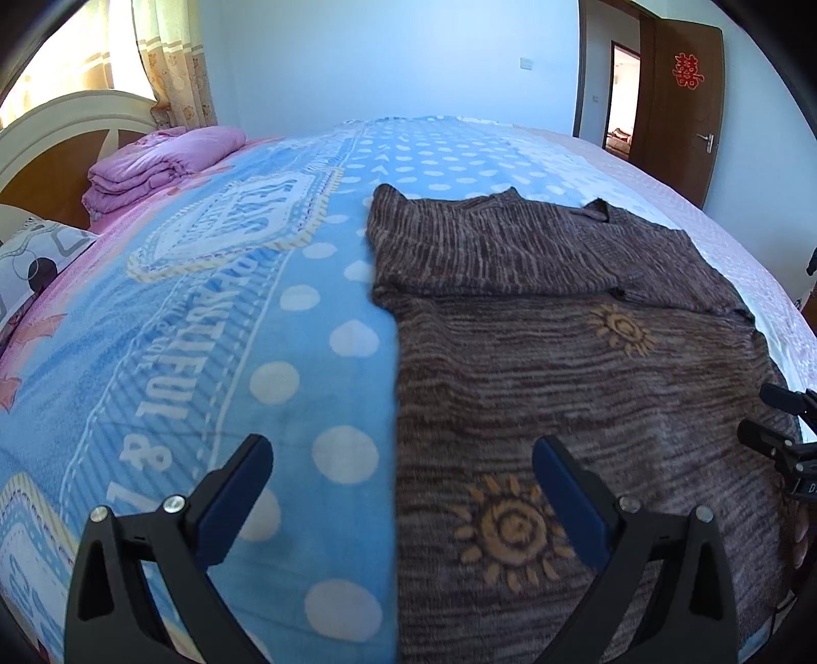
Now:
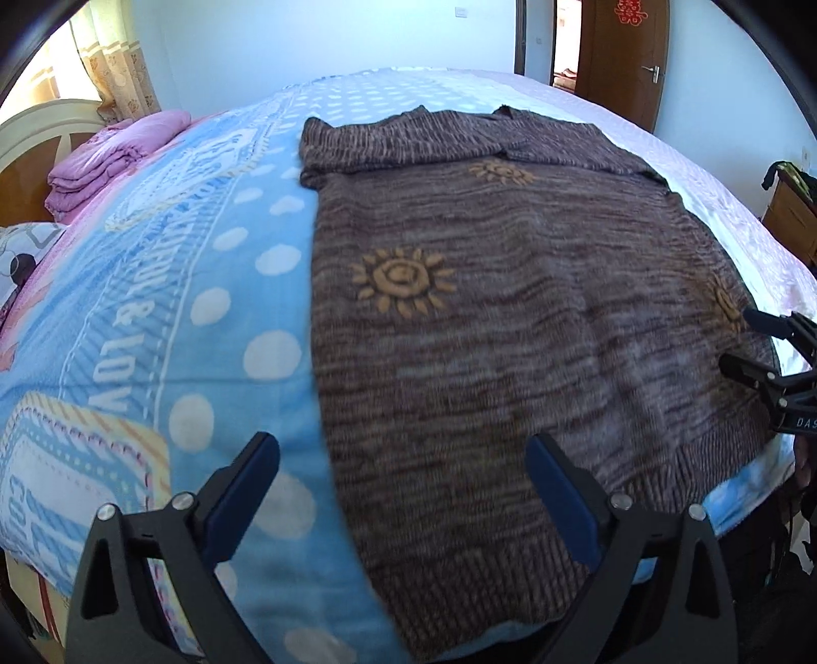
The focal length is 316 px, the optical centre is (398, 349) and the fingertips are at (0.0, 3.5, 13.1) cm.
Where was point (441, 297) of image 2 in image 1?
[556, 564]
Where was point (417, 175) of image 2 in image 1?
[525, 318]
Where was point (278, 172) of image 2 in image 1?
[340, 264]
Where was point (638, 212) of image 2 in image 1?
[737, 381]
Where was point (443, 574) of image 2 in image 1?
out of view
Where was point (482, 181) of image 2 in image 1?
[604, 346]
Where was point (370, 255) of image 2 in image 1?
[477, 485]
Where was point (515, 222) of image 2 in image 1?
[644, 438]
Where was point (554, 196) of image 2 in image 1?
[674, 375]
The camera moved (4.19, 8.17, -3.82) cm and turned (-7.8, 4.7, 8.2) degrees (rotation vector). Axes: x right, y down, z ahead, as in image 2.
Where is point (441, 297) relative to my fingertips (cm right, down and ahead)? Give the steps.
In image 1: (556, 564)
Lens distortion: too large to triangulate
Depth ~ 13.9 cm
Right of the camera = (x - centre x) * depth / focal length = (441 - 398) * 13.9 / 316 = 1.9 cm
Down from the camera = (y - centre y) * depth / focal length = (297 - 349) * 13.9 / 316 = -2.3 cm
Offset = (right, down, depth) - fingertips = (1.9, -2.3, 13.9) - (0.0, 3.5, 13.1) = (1.9, -5.8, 0.8) cm
Would the fingertips close on that exact spot? no
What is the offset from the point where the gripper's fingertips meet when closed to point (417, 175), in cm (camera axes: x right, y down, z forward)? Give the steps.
In image 1: (525, 318)
Lens distortion: too large to triangulate
Depth ~ 21.4 cm
Right of the camera ~ 1.4 cm
Down from the camera ~ -13.3 cm
Offset = (right, down, depth) - fingertips = (1.4, -13.3, 21.4) - (0.0, 3.5, 13.1) = (1.4, -16.8, 8.3) cm
Would the fingertips close on that exact spot? no
